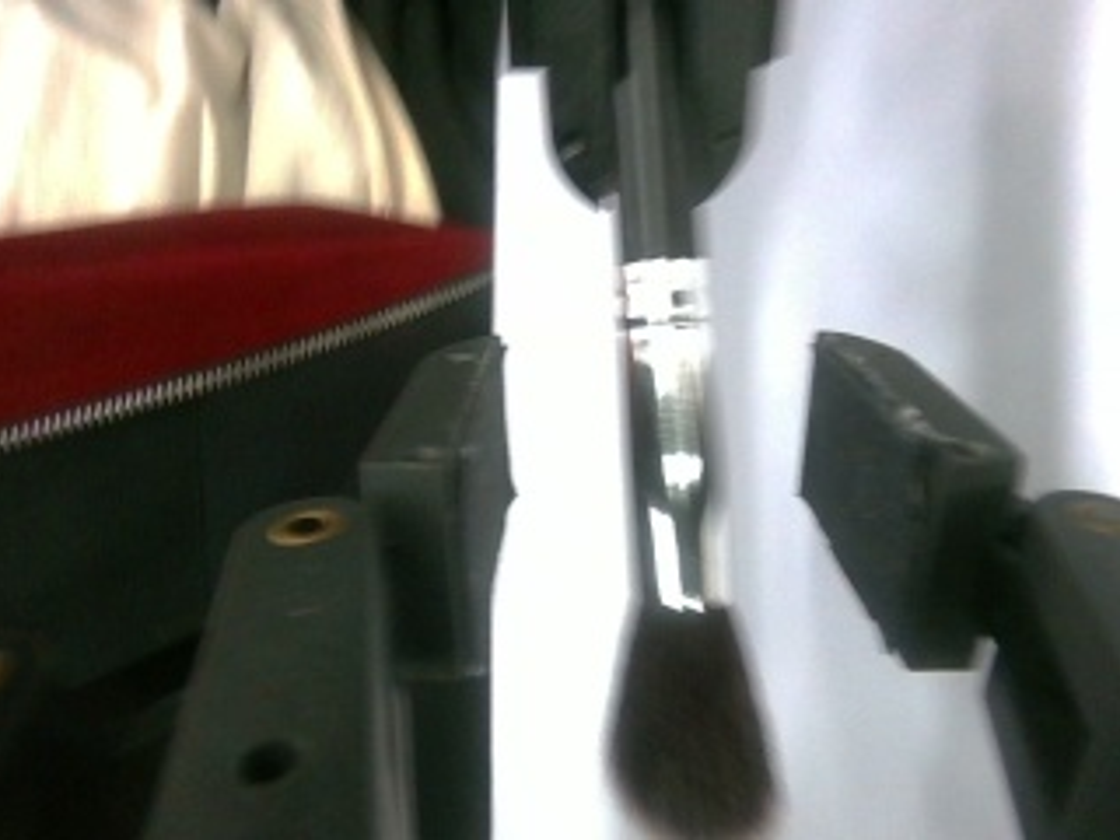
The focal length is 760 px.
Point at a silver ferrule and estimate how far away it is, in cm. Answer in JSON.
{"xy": [663, 302], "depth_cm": 9.4}
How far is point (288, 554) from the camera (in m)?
0.070
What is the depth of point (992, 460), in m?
0.072
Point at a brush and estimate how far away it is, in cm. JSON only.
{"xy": [691, 761], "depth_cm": 9.2}
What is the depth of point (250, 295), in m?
0.207
